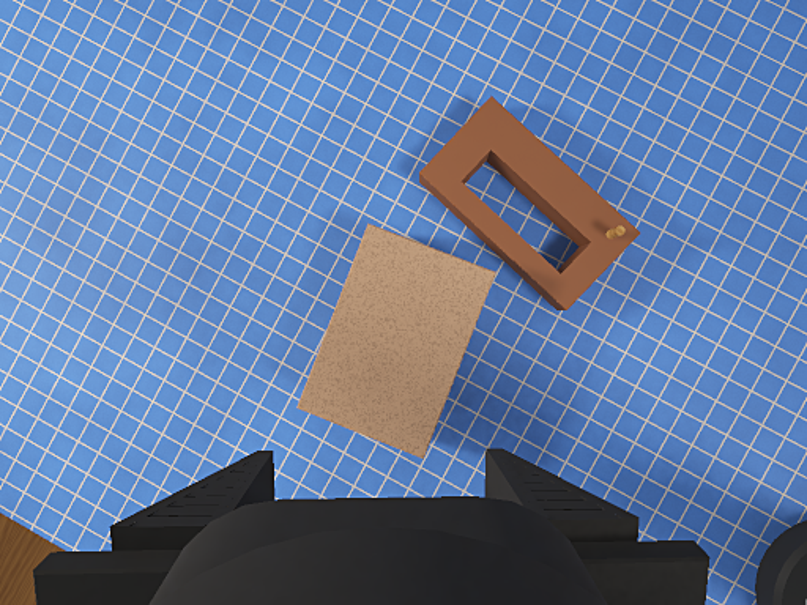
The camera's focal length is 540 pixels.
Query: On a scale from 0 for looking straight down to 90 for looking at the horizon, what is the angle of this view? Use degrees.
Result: 3 deg
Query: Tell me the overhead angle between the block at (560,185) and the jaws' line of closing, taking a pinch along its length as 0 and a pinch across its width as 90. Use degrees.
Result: 43 deg
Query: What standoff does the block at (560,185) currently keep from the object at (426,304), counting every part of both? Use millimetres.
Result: 15 mm
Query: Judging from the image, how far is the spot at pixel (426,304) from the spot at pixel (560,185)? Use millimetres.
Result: 107 mm
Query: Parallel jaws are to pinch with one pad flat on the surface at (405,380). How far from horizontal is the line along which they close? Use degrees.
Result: 90 deg
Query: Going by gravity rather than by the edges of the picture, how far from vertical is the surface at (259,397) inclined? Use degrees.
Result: 90 deg
